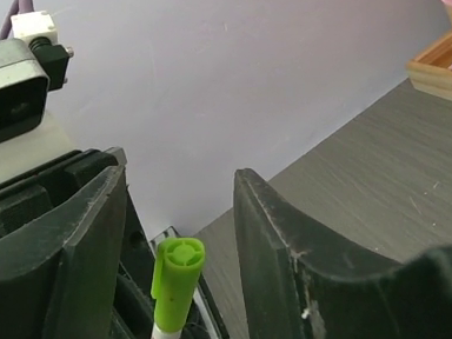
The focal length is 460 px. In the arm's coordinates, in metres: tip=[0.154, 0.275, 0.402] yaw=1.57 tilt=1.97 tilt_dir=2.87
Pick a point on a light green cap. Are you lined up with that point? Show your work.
Light green cap: pixel (180, 259)
Where the gripper would land if lowered straight down: below the image
Gap right in the image: about -0.005 m
Gap up in the image: about -0.026 m, after correcting for the viewing angle (in raw pixels, the point is above the landing spot)
Image right, in the arm's axes = (cos(yaw), sin(yaw)) = (cos(1.57), sin(1.57)) = (0.001, 1.000)
Image up, in the arm's axes = (-sin(yaw), cos(yaw)) = (-1.000, 0.001)
Move = gap right * image right + gap up * image up = -0.005 * (0.001, 1.000) + (-0.026) * (-1.000, 0.001) = (0.026, -0.005) m
New position = tip + move = (0.154, 0.275) + (0.026, -0.005) = (0.180, 0.270) m
Length of the move = sqrt(0.026^2 + (-0.005)^2) = 0.026 m
Lined up (within 0.02 m)? 0.026 >= 0.02, so no
